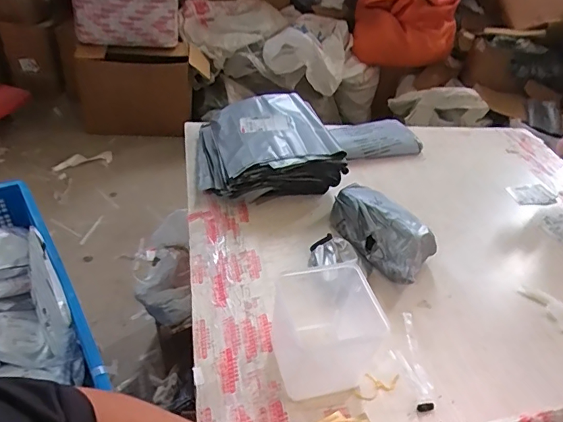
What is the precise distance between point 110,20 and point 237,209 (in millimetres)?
1911

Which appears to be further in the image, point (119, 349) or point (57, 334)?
point (119, 349)

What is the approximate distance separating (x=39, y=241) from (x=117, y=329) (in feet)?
2.117

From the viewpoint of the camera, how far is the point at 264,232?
3.342ft

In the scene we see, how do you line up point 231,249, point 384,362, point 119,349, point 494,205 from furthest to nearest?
point 119,349 → point 494,205 → point 231,249 → point 384,362

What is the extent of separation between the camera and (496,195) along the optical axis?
1.220 m

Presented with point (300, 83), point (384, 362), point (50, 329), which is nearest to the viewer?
point (384, 362)

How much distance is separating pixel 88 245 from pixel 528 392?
171.4 centimetres

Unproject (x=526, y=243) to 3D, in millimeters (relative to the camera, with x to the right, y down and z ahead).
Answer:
(597, 80, 1098)

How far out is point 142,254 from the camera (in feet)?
6.084

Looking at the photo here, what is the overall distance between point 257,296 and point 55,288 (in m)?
0.518

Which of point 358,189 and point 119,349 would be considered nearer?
point 358,189

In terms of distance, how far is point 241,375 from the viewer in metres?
0.745

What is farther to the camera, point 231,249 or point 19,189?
point 19,189

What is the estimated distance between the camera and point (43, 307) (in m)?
1.048

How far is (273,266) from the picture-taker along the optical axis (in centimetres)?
94.4

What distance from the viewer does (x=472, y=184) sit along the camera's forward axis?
1.251 meters

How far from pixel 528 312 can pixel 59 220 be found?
1.836 meters

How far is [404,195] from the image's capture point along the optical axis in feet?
3.840

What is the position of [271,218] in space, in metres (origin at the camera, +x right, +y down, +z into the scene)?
(-0.023, 0.018, 1.051)

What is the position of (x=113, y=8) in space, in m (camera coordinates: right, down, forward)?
(-0.872, -1.051, 2.332)

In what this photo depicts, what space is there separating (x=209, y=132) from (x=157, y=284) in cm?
46.0

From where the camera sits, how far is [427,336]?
2.799 ft
